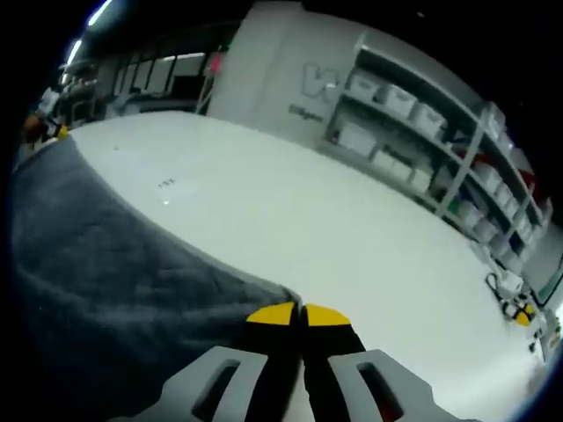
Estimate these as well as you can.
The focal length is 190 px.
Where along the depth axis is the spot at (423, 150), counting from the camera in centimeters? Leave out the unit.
195.2
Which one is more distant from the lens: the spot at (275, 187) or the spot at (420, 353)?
spot at (275, 187)
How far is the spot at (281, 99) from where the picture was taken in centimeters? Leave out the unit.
209.0
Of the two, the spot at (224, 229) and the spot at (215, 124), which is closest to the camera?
spot at (224, 229)
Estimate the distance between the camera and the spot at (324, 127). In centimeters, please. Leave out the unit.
181.3
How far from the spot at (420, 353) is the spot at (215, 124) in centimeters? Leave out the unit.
82.1
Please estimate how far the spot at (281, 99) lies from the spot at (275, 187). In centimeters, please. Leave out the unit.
235.8
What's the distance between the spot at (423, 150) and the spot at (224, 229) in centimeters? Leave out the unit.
271.8
